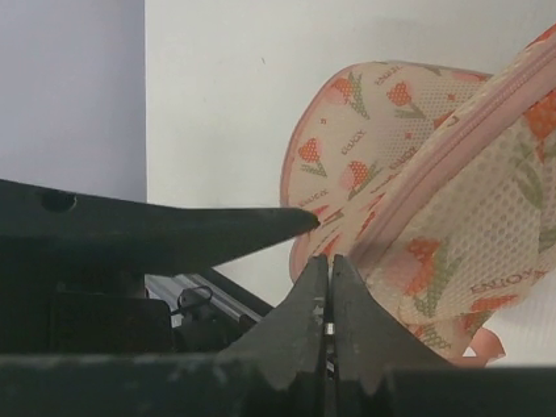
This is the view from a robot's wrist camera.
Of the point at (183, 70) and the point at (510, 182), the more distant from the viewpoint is the point at (183, 70).
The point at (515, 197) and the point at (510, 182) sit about 0.007 metres from each other.
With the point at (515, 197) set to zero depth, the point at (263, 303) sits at 0.446 metres.
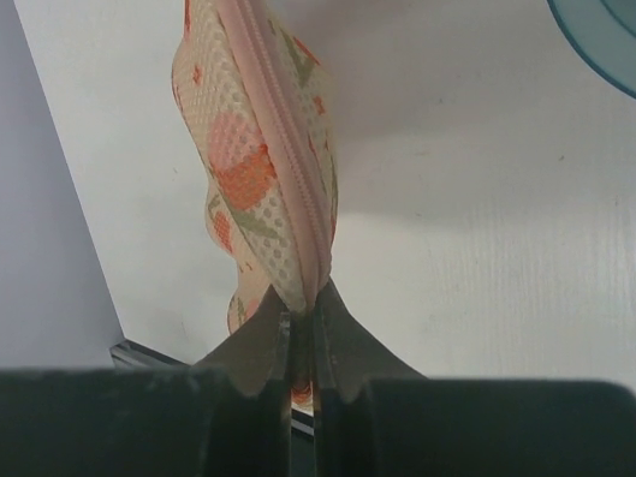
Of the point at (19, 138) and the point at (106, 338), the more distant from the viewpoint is the point at (106, 338).
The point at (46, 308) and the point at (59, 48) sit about 0.408 metres from each other.
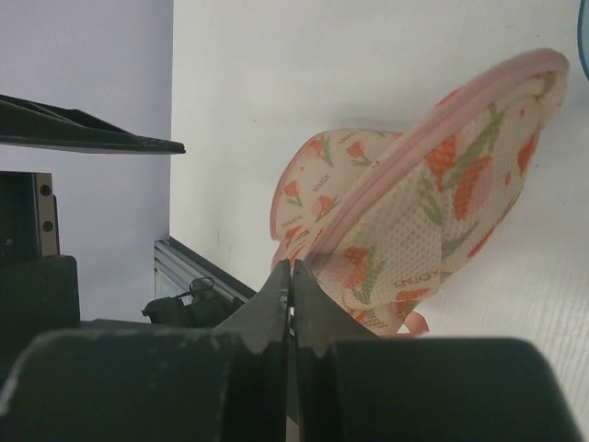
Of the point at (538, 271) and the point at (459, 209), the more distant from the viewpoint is the point at (538, 271).
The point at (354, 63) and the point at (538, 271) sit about 0.278 metres from each other.
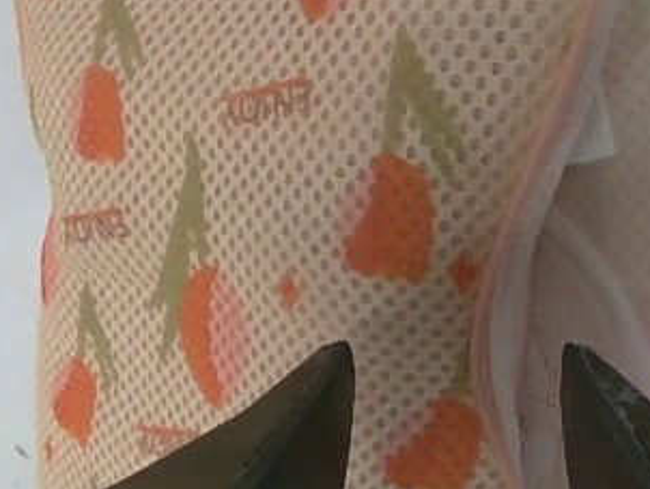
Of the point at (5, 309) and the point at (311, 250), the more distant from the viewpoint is the point at (5, 309).
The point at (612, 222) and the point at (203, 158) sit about 0.084 metres from each other.
